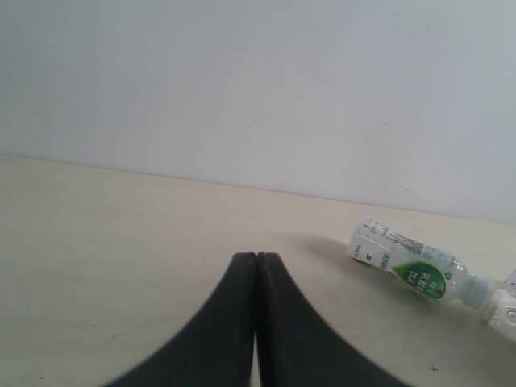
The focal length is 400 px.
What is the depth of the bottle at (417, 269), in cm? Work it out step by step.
Physical size ≈ 5.8 cm
Edge pixels: (410, 285), (429, 246)
Size in the image = sqrt((429 - 410)^2 + (285 - 246)^2) = 43 px
Depth = focal length * physical size / size in the image = 400 * 5.8 / 43 = 54.0 cm
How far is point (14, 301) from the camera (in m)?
0.374
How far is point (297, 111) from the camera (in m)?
0.679
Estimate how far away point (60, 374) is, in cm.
31.9
